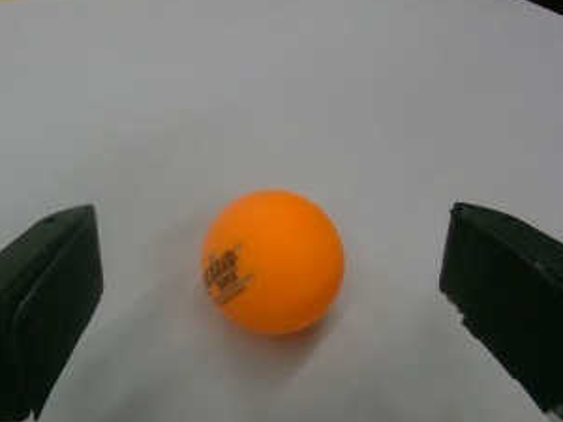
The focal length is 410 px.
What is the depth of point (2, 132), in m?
0.160
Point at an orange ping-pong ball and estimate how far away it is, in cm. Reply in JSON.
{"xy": [271, 261], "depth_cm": 9.8}
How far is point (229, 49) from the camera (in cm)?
21.9
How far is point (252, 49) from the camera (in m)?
0.222
